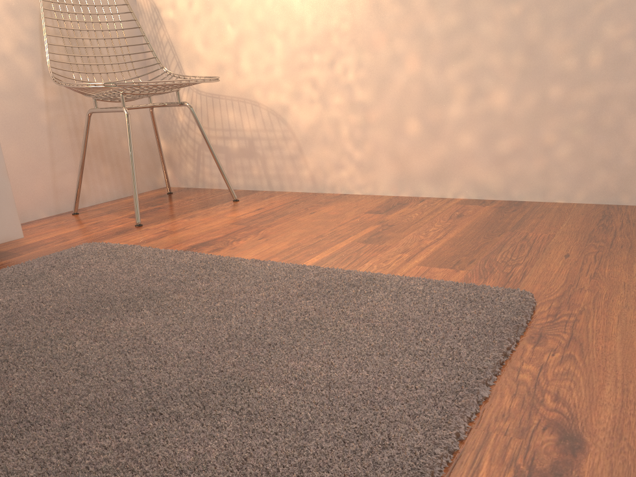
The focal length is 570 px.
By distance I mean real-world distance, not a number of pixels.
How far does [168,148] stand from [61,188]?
1.86ft

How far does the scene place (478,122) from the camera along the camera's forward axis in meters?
1.97

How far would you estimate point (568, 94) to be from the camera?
5.96ft

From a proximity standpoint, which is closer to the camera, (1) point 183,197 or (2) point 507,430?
(2) point 507,430

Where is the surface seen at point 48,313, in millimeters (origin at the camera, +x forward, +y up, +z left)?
(1156, -152, 548)

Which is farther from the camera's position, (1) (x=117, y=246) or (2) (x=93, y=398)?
(1) (x=117, y=246)

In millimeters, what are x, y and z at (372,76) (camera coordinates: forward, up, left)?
(2129, 579, -196)

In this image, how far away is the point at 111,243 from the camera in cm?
169

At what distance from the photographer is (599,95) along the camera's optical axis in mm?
1773

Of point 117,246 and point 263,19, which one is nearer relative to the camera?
point 117,246

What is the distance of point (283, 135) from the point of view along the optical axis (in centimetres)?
238

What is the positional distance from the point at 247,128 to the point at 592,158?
52.7 inches

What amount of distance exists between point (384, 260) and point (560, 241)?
0.46 metres

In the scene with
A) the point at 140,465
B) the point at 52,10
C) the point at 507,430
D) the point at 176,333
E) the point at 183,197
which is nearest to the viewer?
the point at 140,465

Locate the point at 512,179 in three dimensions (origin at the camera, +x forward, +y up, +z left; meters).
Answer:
(1.96, 0.20, -0.66)

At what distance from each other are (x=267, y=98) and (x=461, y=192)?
880 mm

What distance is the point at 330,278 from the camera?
125 cm

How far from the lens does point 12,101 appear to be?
213 cm

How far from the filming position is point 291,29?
2.25m

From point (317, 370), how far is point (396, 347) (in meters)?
0.14

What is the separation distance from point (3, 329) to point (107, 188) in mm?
1507

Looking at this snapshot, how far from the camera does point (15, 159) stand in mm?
2146

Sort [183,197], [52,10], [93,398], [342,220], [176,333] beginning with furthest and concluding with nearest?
[183,197] > [52,10] > [342,220] > [176,333] > [93,398]
